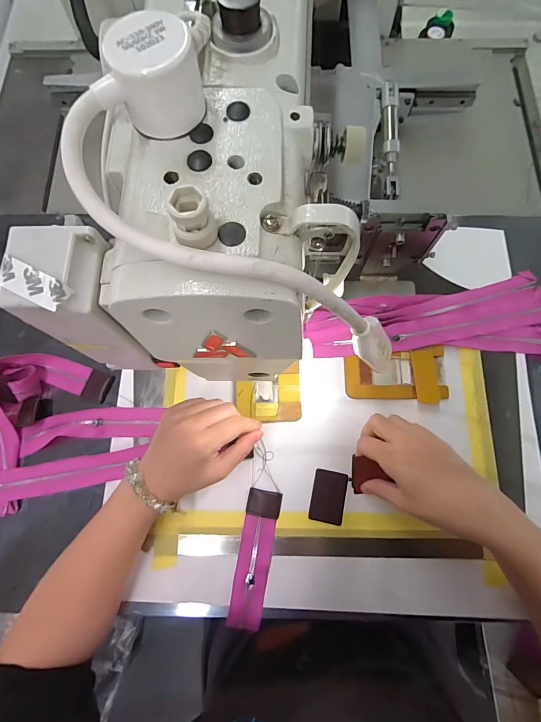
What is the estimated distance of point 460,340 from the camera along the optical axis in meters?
0.414

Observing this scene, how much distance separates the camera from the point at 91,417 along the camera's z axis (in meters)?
0.409

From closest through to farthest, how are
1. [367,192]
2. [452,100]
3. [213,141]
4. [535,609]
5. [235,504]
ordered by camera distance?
[213,141]
[535,609]
[367,192]
[235,504]
[452,100]

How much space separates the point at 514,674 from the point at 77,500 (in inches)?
26.96

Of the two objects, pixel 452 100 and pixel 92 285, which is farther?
pixel 452 100

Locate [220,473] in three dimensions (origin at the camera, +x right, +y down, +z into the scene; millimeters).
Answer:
(-46, 103, 331)

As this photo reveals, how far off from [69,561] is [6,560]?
0.367 feet

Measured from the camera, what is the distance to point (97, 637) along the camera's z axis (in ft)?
1.032

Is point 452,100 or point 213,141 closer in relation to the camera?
point 213,141

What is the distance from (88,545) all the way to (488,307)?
49.1 cm

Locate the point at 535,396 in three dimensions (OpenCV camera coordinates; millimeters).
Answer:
(302, 40, 411)

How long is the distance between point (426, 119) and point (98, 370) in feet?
1.752

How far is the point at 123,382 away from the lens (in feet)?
1.368

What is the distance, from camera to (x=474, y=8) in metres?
0.784

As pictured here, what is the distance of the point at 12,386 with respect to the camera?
1.284ft

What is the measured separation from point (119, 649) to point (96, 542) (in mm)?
314

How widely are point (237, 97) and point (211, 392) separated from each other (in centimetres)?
29.0

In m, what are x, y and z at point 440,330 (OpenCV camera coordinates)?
(0.194, -0.035, 0.412)

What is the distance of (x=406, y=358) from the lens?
1.366 feet

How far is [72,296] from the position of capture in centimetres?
17.9

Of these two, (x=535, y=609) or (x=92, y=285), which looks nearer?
(x=92, y=285)

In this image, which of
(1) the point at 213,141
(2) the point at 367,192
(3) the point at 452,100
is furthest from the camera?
(3) the point at 452,100

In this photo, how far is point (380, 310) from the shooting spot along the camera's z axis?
0.407 meters
